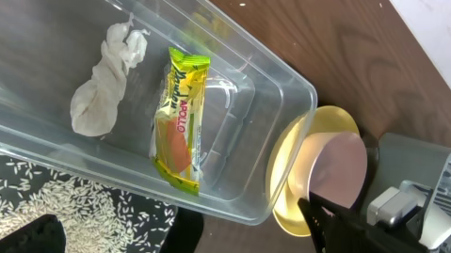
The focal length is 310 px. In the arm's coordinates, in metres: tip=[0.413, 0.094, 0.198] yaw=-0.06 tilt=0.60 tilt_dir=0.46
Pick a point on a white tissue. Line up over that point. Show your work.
White tissue: pixel (99, 94)
Where the gripper would land: (79, 130)
Error right in the image ≈ 0.017 m
Error up in the image ≈ 0.029 m
Image right, in the arm's axes = (cos(yaw), sin(yaw)) = (cos(-0.06), sin(-0.06)) = (0.998, -0.060)
Image up, in the arm's axes = (-sin(yaw), cos(yaw)) = (0.060, 0.998)
Move = error right · image right + error up · image up = 0.017 · (0.998, -0.060) + 0.029 · (0.060, 0.998) = (0.019, 0.028) m
New position = tip + move = (0.413, 0.094) + (0.019, 0.028) = (0.432, 0.122) m
Length of the move = √(0.019² + 0.028²) = 0.034 m
Already lined up (within 0.02 m)? 0.034 ≥ 0.02, so no
